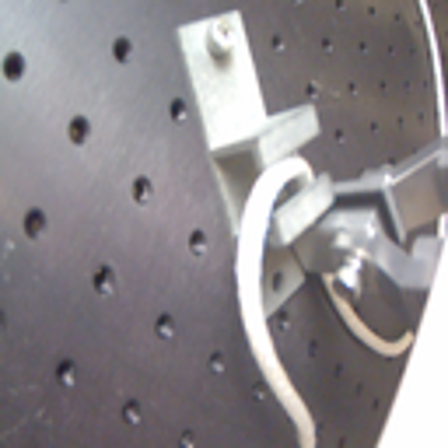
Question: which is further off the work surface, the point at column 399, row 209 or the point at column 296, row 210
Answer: point at column 399, row 209

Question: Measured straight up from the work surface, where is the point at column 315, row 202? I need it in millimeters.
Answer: 28

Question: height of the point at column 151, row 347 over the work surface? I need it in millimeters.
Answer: 0

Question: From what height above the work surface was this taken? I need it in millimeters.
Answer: 105

